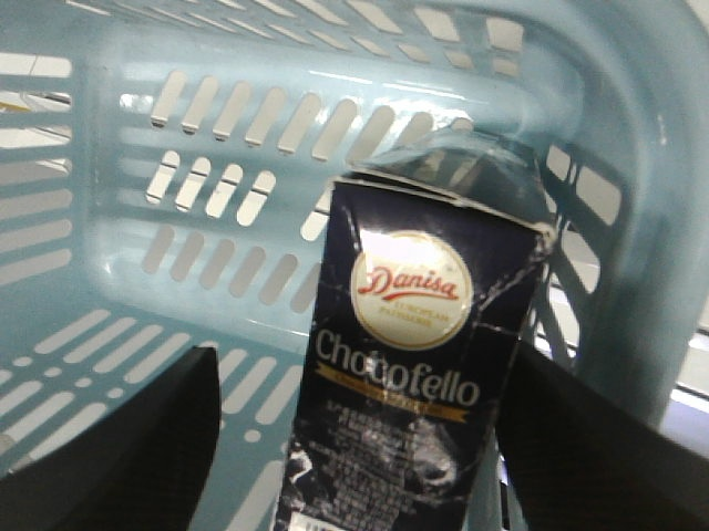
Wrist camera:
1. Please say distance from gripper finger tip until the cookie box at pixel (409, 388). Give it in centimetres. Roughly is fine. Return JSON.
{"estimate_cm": 2}
